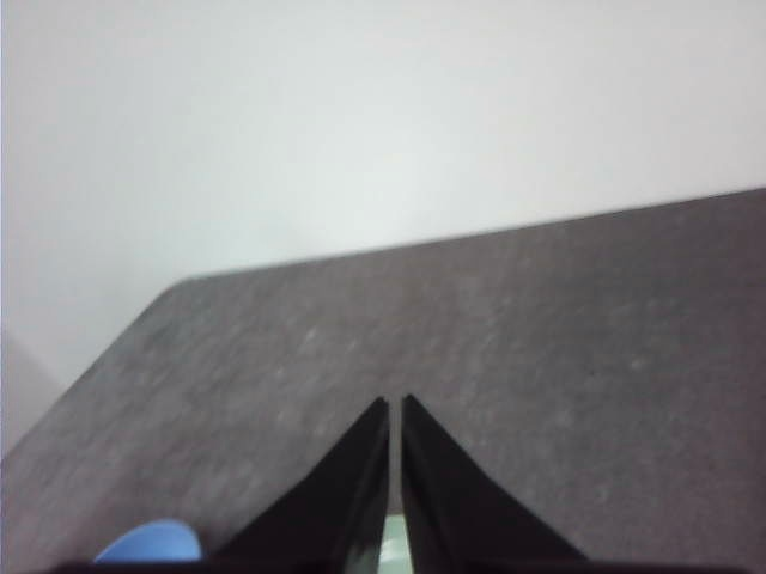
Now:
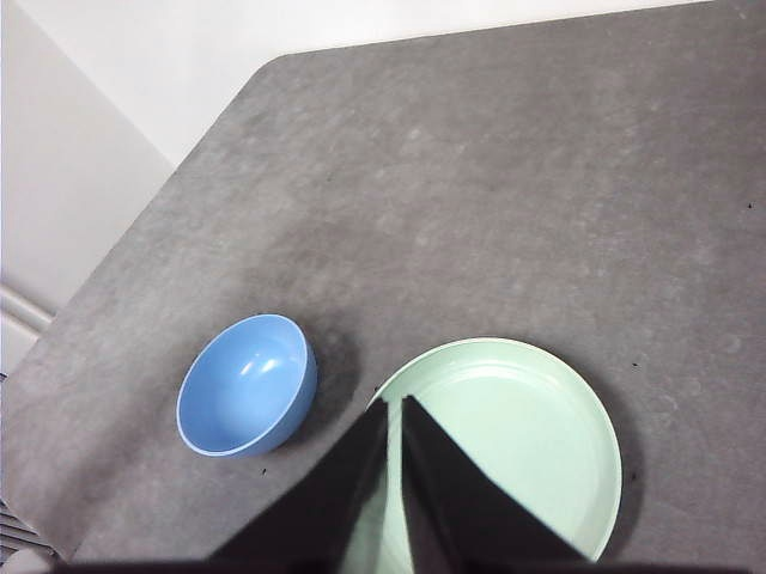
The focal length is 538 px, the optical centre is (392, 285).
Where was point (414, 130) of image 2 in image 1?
[310, 333]
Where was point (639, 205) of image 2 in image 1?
[506, 380]
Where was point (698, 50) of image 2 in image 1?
[533, 258]
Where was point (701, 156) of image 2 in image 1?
[548, 336]
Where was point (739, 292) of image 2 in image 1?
[596, 446]
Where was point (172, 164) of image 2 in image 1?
[65, 385]
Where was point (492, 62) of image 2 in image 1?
[375, 275]
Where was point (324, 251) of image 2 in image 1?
[223, 453]
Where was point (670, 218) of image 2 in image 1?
[532, 388]
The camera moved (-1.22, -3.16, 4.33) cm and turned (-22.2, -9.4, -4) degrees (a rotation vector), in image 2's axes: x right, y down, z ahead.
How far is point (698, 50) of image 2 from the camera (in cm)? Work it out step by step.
In image 1: (533, 258)
Lens distortion: small
Without the rotation = (533, 258) rotated by (22.2, 9.4, 4) degrees = (664, 39)
Shift in x = 664 - 698 = -34 px
Pixels from centre = 664 - 392 = 272 px
Depth = (focal length * move right - pixels from centre * move ahead) / shift = (538 * (-1.22) - 272 * 4.33) / (-34) = (-656.36 - 1177.76) / (-34) = -1834.12 / (-34) = 53.9 cm
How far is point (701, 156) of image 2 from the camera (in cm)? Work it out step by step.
In image 1: (548, 336)
Lens distortion: small
Without the rotation = (548, 336) rotated by (22.2, 9.4, 4) degrees = (662, 134)
Shift in x = 662 - 701 = -39 px
Pixels from centre = 662 - 392 = 270 px
Depth = (focal length * move right - pixels from centre * move ahead) / shift = (538 * (-1.22) - 270 * 4.33) / (-39) = (-656.36 - 1169.1) / (-39) = -1825.46 / (-39) = 46.8 cm
